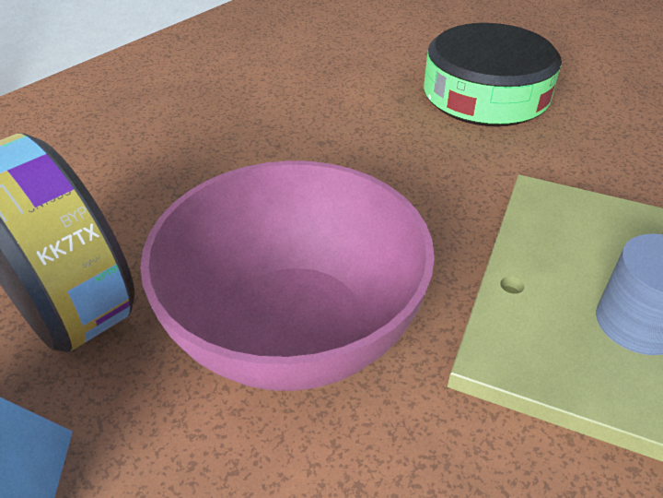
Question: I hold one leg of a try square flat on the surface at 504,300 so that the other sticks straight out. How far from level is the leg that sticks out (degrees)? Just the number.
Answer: 90

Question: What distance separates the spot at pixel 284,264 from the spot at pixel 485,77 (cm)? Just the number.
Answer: 18

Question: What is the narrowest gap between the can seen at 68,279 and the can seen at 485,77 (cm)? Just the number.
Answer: 23

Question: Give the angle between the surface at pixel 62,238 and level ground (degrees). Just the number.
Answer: 55

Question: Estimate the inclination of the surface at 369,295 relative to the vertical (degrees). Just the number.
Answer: 49

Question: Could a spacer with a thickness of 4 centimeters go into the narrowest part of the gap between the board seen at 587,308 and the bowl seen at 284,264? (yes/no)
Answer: No

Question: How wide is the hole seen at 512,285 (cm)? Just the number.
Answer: 1

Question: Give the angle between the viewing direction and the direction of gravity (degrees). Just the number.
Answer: 47

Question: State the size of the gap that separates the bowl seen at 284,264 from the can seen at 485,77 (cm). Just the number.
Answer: 14

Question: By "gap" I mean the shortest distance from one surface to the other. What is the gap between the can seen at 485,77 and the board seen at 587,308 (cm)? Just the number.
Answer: 6

